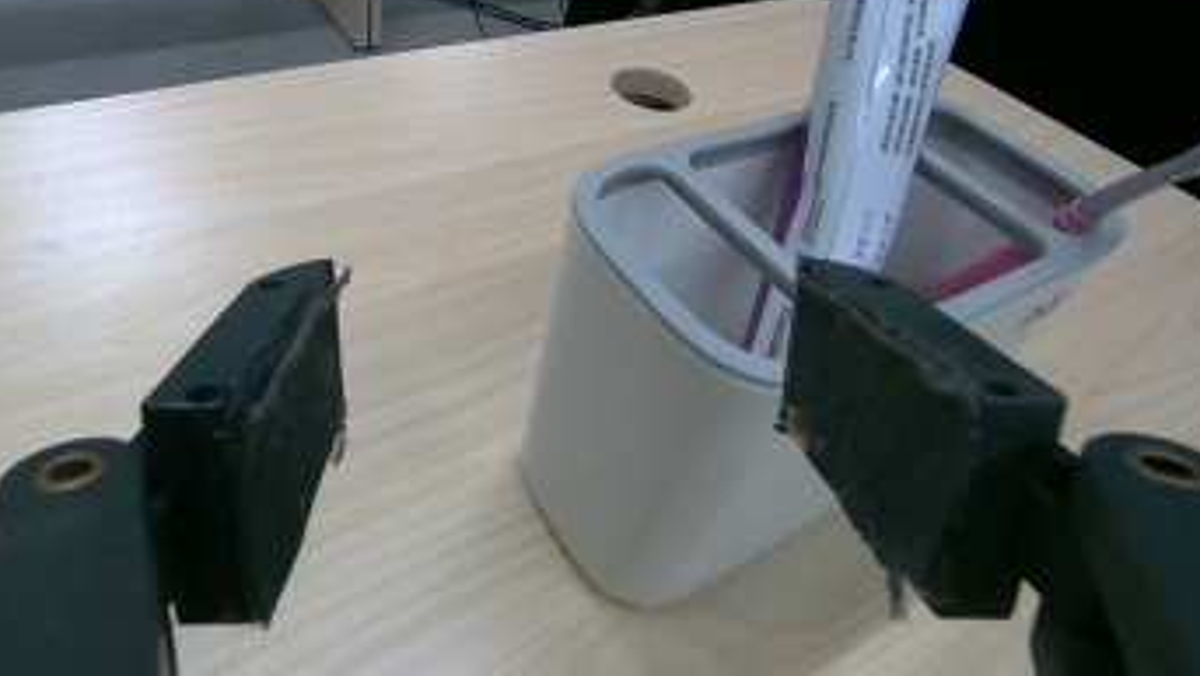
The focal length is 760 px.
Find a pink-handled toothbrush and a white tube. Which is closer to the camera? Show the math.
Pink-handled toothbrush: at (1149, 187), depth ~ 17.6 cm
White tube: at (900, 29), depth ~ 20.0 cm
Compare the depths: 17.6 < 20.0
Closer: pink-handled toothbrush
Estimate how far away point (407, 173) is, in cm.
36.4
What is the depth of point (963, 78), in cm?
53.3
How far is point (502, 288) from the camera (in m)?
0.31
